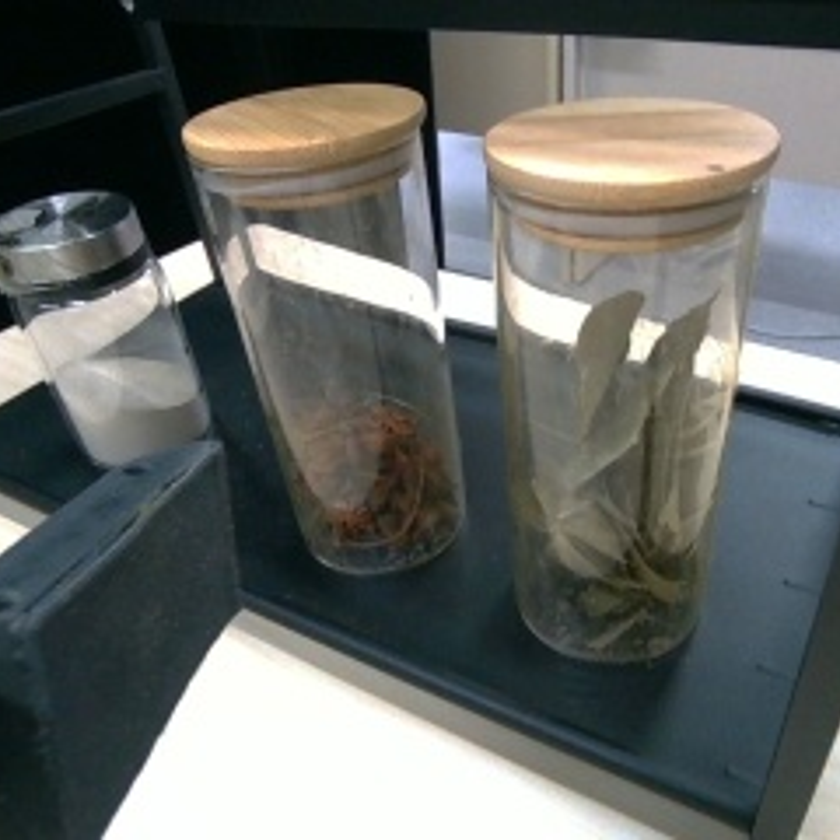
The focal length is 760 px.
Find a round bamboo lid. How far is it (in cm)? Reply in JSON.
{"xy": [610, 155], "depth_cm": 16.3}
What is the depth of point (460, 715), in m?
0.24
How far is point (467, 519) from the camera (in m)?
0.30
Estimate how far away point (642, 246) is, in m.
0.16
